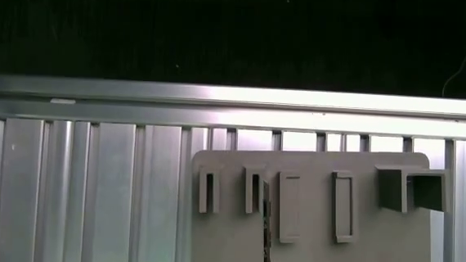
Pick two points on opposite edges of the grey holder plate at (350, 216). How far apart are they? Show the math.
Physical size ≈ 20.6 cm
Opposite edges: (192, 243), (429, 245)
Size in pixels = √((429 − 192)² + (245 − 243)²) = 237 px
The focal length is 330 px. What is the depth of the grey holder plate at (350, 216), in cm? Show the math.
Distance = focal length × physical size / size in pixels = 330 × 20.6 / 237 = 28.7 cm
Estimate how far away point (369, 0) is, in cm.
111.2
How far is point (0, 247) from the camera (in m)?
0.270
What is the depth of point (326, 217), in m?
0.277
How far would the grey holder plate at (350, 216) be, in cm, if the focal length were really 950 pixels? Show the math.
Distance = focal length × physical size / size in pixels = 950 × 20.6 / 237 = 82.6 cm
